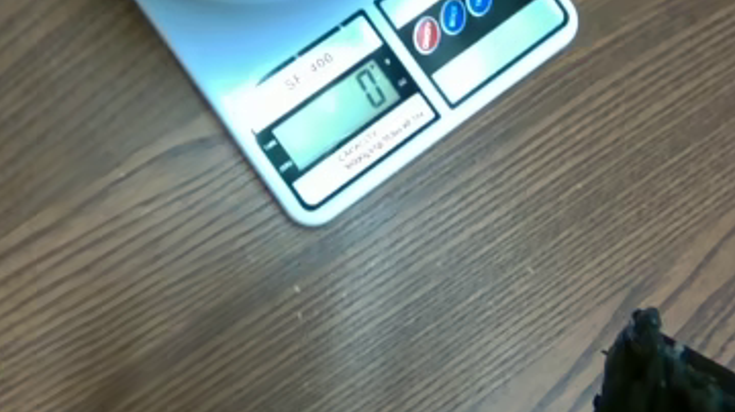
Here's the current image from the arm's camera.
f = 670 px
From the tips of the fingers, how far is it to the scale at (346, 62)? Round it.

around 19 centimetres

